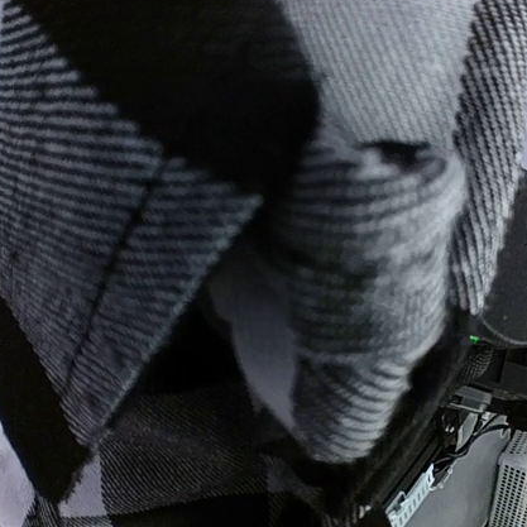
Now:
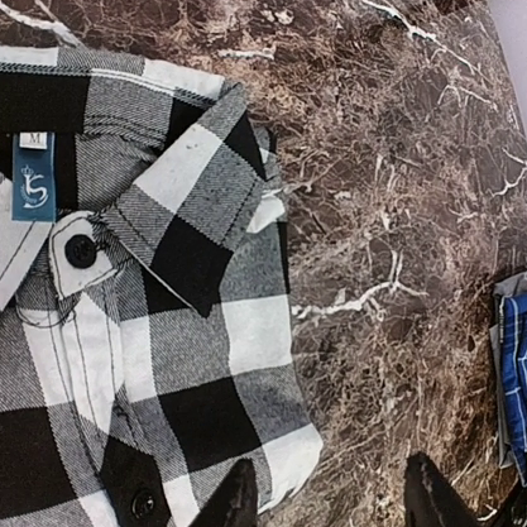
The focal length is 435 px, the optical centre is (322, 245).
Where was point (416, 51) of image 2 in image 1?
out of view
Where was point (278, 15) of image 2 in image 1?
out of view
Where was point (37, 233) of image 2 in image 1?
out of view
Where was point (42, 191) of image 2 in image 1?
out of view
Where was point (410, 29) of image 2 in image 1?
out of view
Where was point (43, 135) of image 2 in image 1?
out of view
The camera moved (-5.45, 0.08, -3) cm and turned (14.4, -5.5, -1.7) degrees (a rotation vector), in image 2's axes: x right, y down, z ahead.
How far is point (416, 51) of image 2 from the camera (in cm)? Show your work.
Same point in image 1: out of view, so can't triangulate
Depth by eye: about 38.7 cm
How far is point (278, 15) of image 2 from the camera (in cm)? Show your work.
Same point in image 1: out of view, so can't triangulate
Depth by eye: about 26.6 cm
